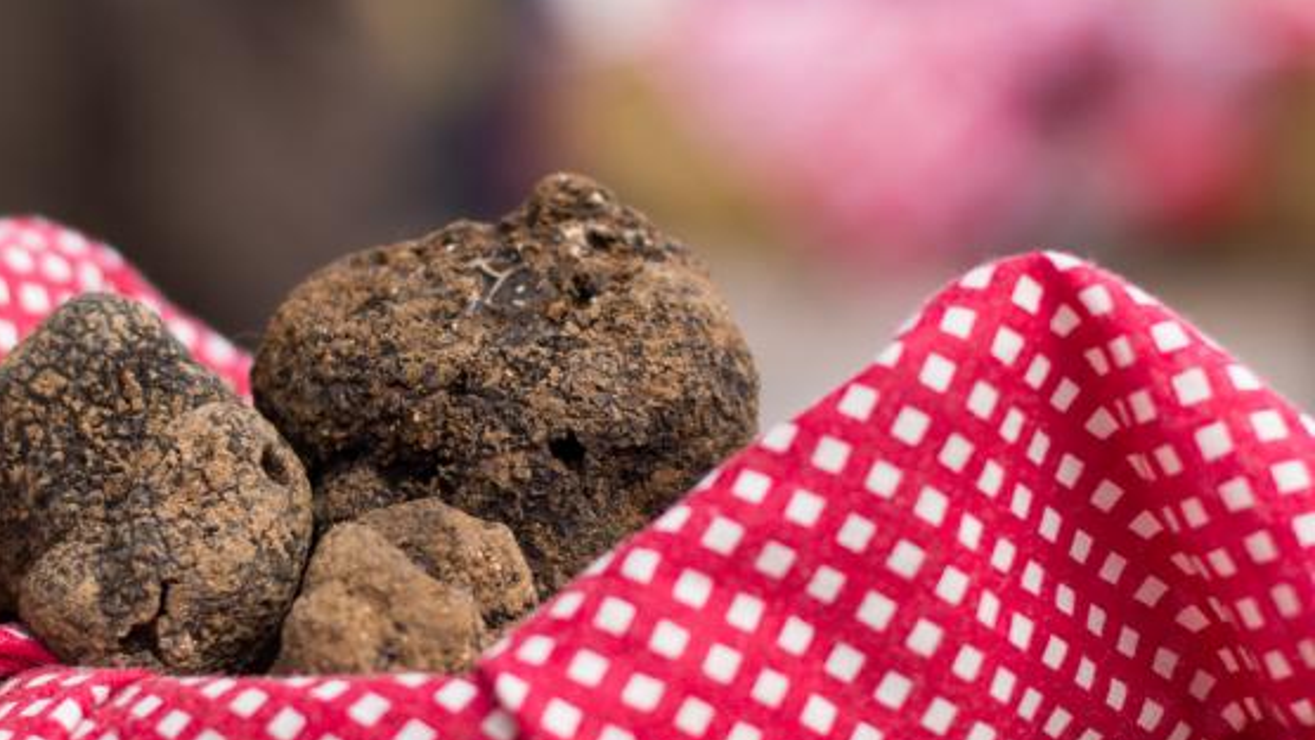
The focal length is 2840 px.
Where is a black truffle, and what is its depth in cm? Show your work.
Position in the image: (514, 374)
Endpoints: (254, 379), (755, 374)
Size in pixels = √((755 - 254)² + (379 - 374)²) = 501 px
Real size ≈ 6.5 cm
Depth = focal length · real size / size in pixels = 2840 · 6.5 / 501 = 36.8 cm
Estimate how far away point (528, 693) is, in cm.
31.9
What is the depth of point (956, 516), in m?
0.330
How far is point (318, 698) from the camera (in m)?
0.324
